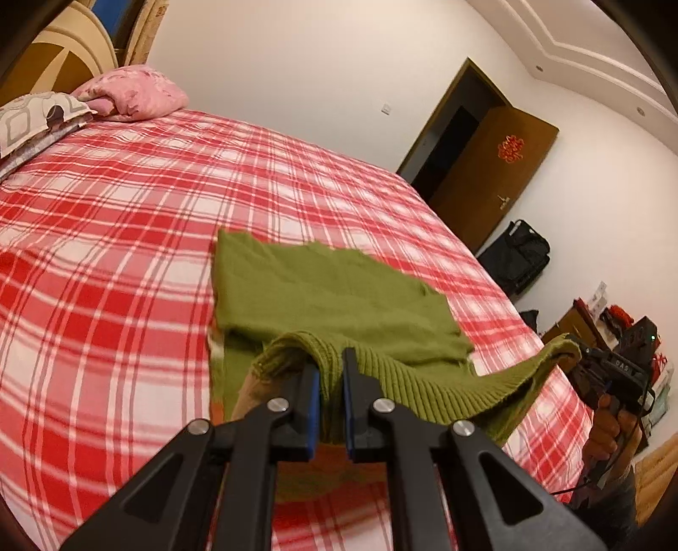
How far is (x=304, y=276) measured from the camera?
0.368m

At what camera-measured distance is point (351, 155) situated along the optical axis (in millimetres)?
2067

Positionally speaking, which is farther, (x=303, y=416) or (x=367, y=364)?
(x=367, y=364)

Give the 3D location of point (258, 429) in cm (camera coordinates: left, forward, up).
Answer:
(2.1, 6.4, -4.0)

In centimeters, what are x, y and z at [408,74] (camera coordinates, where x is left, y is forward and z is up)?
(-65.3, 157.4, 182.9)

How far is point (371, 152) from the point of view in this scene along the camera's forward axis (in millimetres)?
2098

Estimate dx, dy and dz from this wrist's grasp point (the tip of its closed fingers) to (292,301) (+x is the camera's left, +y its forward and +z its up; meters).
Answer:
(0.048, 0.187, 0.019)

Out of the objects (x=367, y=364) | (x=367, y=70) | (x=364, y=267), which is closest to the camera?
(x=367, y=364)

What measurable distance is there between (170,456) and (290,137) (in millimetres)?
1330

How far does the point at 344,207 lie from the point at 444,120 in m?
4.063

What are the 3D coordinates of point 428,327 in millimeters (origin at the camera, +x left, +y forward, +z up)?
(-151, 382, -59)

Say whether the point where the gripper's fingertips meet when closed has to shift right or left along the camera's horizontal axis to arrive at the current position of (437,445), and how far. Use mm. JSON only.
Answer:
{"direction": "right", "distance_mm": 32}

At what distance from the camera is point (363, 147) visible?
6.688 feet

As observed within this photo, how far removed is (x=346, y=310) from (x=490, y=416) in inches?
9.58

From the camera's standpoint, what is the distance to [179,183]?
0.393m

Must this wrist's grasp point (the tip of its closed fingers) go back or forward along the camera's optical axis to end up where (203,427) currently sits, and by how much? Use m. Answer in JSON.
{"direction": "back", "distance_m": 0.069}

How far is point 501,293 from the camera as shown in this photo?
811 mm

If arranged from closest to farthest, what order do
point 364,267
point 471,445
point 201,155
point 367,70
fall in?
point 471,445
point 364,267
point 201,155
point 367,70

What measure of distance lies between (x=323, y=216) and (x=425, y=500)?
0.564 meters

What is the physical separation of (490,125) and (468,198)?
3.177 feet

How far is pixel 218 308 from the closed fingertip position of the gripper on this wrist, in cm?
15.7

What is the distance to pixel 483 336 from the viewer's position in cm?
50.3

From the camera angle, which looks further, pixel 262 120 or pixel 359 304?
pixel 262 120

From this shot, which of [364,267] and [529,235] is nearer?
[364,267]

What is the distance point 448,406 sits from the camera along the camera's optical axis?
11.3cm

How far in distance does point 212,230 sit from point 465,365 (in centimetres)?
45.6

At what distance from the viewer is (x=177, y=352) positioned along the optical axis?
0.671 ft
